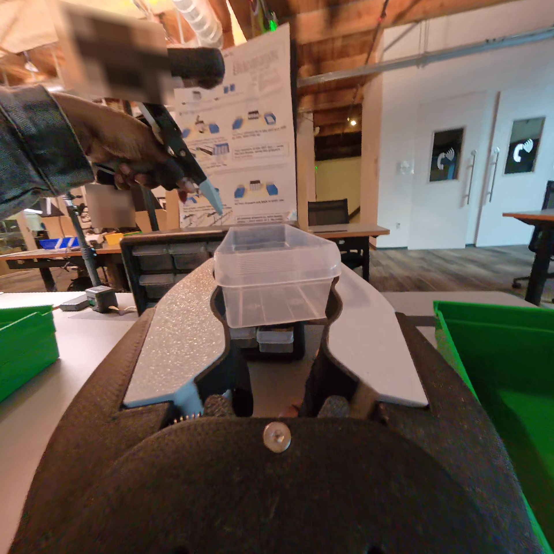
The image puts the black cabinet @ (168, 263) at a depth of 35.6 cm.
Measured from the camera, the closer of pixel (552, 194) and the white poster @ (239, 144) is the white poster @ (239, 144).
In camera coordinates, pixel (479, 234) has a depth of 411.4 cm.
The estimated depth of pixel (543, 102) from the camera is 350.3 cm.
The scene depth at pixel (242, 96) is 51.0 cm.
Pixel (175, 133) has a depth from the camera of 24.2 cm.
Seen from the camera, pixel (101, 355) lies at a depth of 43.3 cm.
